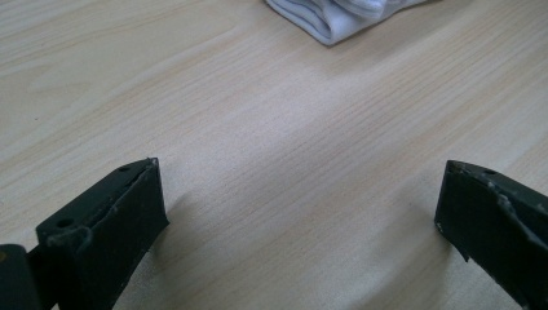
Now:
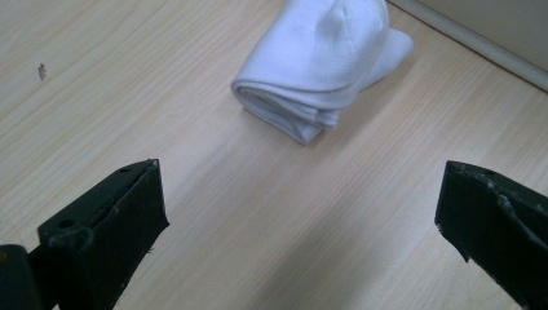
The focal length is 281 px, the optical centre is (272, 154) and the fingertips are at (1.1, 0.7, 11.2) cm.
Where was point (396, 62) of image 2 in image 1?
out of view
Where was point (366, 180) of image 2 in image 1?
[408, 99]
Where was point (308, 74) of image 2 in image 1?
out of view
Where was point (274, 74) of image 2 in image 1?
out of view
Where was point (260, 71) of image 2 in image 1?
out of view
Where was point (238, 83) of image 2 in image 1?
out of view
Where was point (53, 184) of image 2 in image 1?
out of view
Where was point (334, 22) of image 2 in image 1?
out of view
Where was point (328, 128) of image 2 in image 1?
[370, 16]
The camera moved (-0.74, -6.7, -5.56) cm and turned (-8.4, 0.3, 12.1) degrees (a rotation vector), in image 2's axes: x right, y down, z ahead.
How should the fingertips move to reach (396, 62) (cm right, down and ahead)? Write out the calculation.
Match in image 1: out of view, so can't triangulate
Depth ≈ 17.6 cm
Right of the camera = (x - centre x) · depth / focal length = (396 - 272) · 17.6 / 281 = 7.8 cm
Down from the camera = (y - centre y) · depth / focal length = (62 - 154) · 17.6 / 281 = -5.8 cm
Offset = (right, down, depth) - fingertips = (7.8, -5.8, 17.6) - (1.1, 0.7, 11.2) = (6.7, -6.5, 6.4) cm
Between the fingers? no
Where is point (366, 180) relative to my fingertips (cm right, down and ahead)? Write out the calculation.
Match in image 1: (408, 99)
Lens distortion: small
Without the rotation = (408, 99) rotated by (8.4, -0.3, -12.1) degrees = (393, 26)
Disparity in y = 26 - 180 = -154 px
Pixels from centre = 26 - 154 = -128 px
Depth = (focal length · move down - pixels from centre · move ahead) / disparity = (281 · (-6.7) - (-128) · (-5.56)) / (-154) = (-1882.7 - 711.68) / (-154) = -2594.38 / (-154) = 16.8 cm
Right of the camera = (x - centre x) · depth / focal length = (366 - 272) · 16.8 / 281 = 5.6 cm
Down from the camera = (y - centre y) · depth / focal length = (180 - 154) · 16.8 / 281 = 1.6 cm
Offset = (right, down, depth) - fingertips = (5.6, 1.6, 16.8) - (1.1, 0.7, 11.2) = (4.5, 0.9, 5.6) cm
Between the fingers? no
